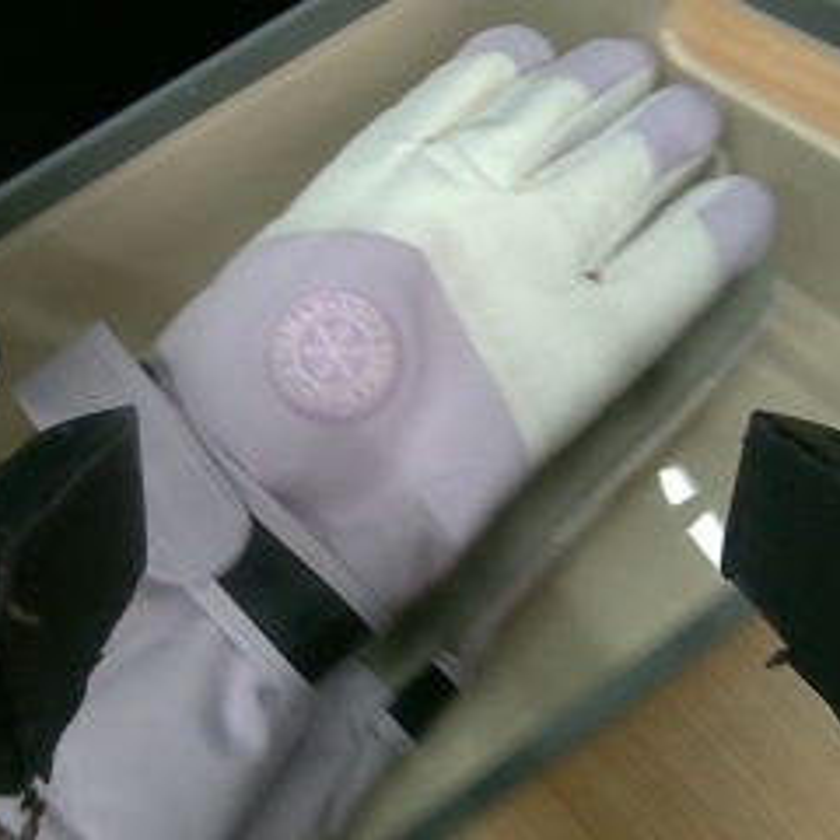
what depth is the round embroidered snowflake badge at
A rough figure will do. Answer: ~171 mm
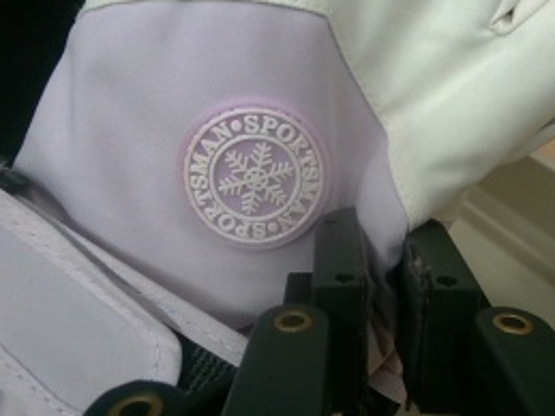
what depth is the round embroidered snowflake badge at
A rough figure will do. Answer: ~94 mm
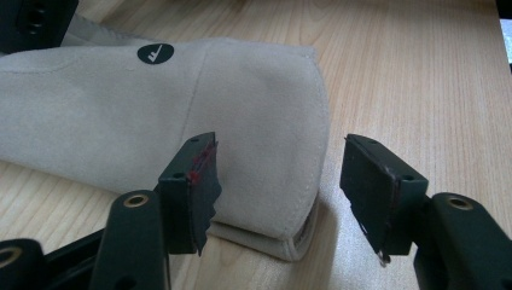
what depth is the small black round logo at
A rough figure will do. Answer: ~101 mm
